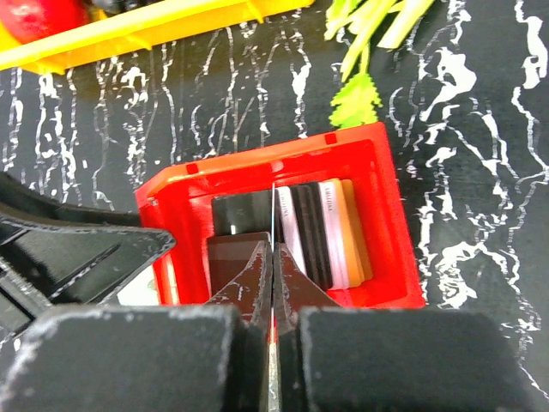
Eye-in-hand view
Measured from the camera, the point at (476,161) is 25.7 cm away.
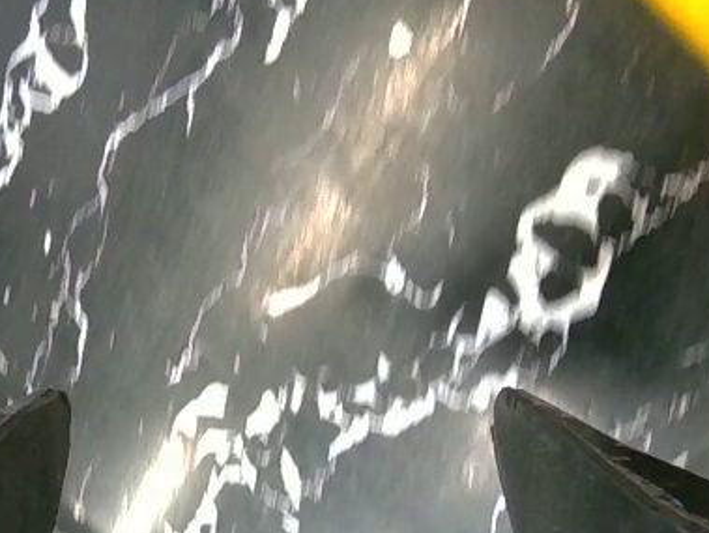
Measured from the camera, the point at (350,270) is 19.6 cm away.
